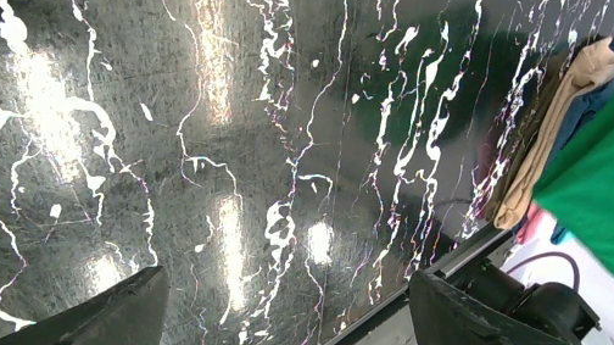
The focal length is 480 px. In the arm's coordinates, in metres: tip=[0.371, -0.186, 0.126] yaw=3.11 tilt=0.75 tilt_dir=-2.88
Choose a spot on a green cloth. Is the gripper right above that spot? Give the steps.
Green cloth: pixel (612, 187)
Where the gripper would land: (128, 138)
Gap right in the picture ~ 0.391 m
Gap up in the picture ~ -0.139 m
Picture right, in the arm's axes = (cos(yaw), sin(yaw)) = (cos(3.11), sin(3.11)) = (-1.000, 0.032)
Picture up, in the arm's axes = (-sin(yaw), cos(yaw)) = (-0.032, -1.000)
Move = gap right * picture right + gap up * picture up = 0.391 * (-1.000, 0.032) + (-0.139) * (-0.032, -1.000) = (-0.387, 0.152) m
New position = tip + move = (0.371, -0.186) + (-0.387, 0.152) = (-0.016, -0.034) m
Length of the move = sqrt((-0.387)**2 + 0.152**2) = 0.416 m
Lined up (within 0.02 m)? 0.416 >= 0.02, so no
